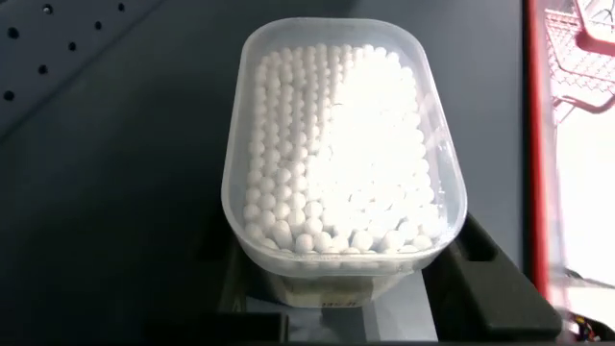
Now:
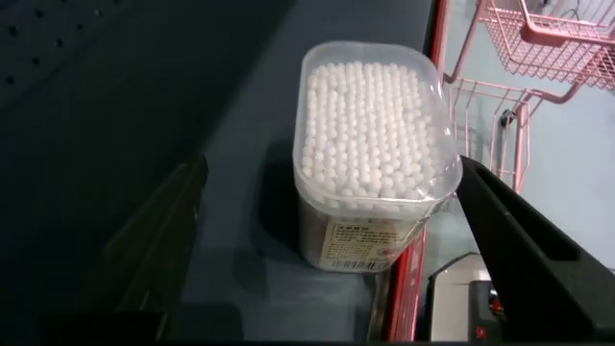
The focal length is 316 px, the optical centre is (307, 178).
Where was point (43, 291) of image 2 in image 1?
out of view
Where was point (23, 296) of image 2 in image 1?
out of view
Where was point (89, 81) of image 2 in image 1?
[109, 97]
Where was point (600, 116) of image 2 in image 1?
out of view
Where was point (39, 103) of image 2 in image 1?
[46, 125]
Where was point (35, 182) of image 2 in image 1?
[39, 238]
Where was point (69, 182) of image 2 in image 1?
[84, 240]
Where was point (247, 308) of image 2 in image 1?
out of view
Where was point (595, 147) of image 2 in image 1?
out of view
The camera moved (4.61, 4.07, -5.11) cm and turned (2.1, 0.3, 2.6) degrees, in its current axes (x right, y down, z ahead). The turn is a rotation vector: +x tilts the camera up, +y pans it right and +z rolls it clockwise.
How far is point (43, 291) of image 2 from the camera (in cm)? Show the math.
Same point in image 1: out of view, so can't triangulate
Depth ≈ 17.7 cm
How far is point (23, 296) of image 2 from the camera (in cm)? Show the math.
Same point in image 1: out of view, so can't triangulate
Depth ≈ 17.5 cm
